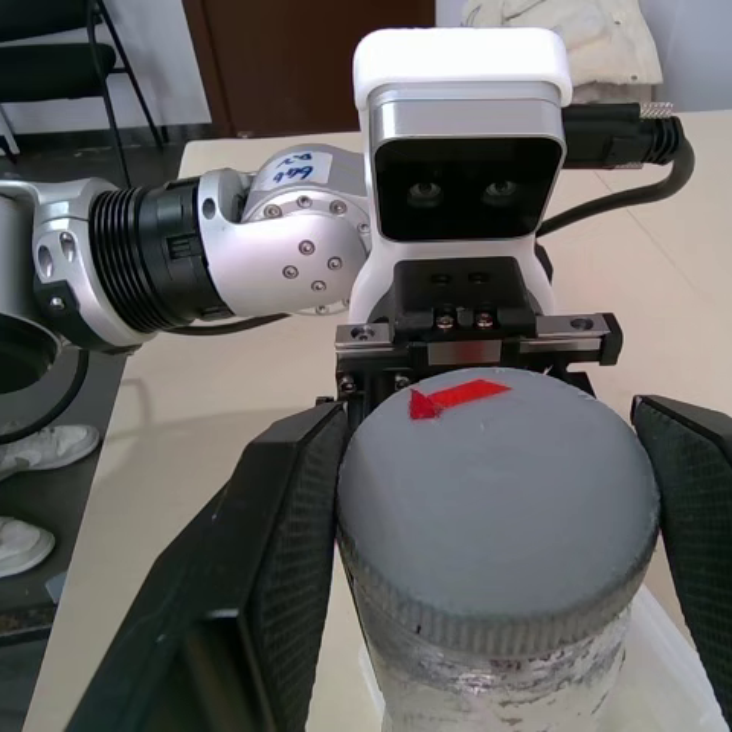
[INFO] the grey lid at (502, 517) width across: 0.046m.
